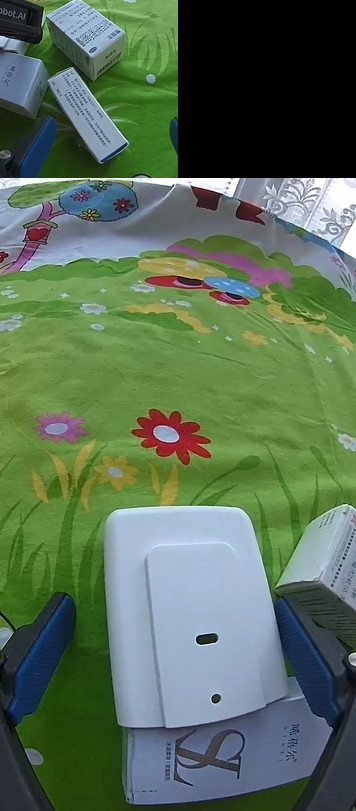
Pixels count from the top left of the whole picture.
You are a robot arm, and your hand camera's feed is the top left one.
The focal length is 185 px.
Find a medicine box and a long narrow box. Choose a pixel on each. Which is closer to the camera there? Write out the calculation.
Medicine box: pixel (86, 37), depth ≈ 15.0 cm
Long narrow box: pixel (86, 115), depth ≈ 12.4 cm
Compare the depths: 12.4 < 15.0
Closer: long narrow box
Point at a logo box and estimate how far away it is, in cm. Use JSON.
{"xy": [2, 79], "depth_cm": 12.7}
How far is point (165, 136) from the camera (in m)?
0.156
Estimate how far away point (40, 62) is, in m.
0.139
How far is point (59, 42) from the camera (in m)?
0.174
